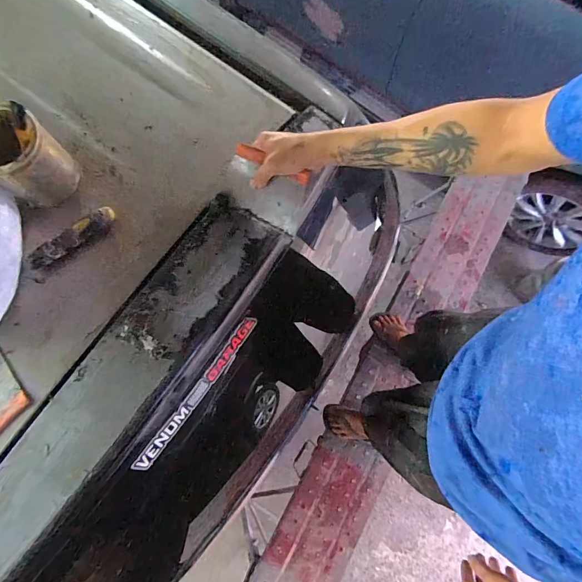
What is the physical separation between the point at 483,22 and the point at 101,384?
2.054m

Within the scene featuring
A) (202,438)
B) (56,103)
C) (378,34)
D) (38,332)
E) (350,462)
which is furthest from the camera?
(378,34)

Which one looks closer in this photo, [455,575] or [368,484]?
[368,484]

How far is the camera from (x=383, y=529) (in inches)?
81.89

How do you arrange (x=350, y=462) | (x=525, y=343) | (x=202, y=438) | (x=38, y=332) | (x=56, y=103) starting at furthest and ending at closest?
1. (x=350, y=462)
2. (x=202, y=438)
3. (x=56, y=103)
4. (x=38, y=332)
5. (x=525, y=343)

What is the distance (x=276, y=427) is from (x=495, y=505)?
79.5 centimetres

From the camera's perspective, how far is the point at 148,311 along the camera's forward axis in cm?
53.5

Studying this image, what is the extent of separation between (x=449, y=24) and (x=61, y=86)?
181.6 centimetres

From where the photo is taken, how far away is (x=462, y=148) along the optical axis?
414 millimetres

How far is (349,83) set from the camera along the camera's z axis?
2.321 meters

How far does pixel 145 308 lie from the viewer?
53.6 centimetres

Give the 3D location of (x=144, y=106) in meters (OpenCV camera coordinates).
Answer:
(-0.248, -0.310, 0.607)

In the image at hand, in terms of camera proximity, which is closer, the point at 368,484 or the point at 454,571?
the point at 368,484

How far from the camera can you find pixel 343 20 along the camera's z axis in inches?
78.95

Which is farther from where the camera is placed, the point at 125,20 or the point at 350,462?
the point at 350,462

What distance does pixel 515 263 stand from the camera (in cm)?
239.4

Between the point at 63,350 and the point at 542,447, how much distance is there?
57.7 cm

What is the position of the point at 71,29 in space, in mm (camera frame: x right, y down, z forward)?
(-384, -456, 625)

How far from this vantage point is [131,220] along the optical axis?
552 millimetres

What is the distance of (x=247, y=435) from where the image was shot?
1.143 metres

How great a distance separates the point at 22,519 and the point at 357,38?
2458mm

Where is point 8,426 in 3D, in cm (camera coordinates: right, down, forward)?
(-38.9, 18.6, 49.6)

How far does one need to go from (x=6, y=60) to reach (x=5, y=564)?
75.6cm
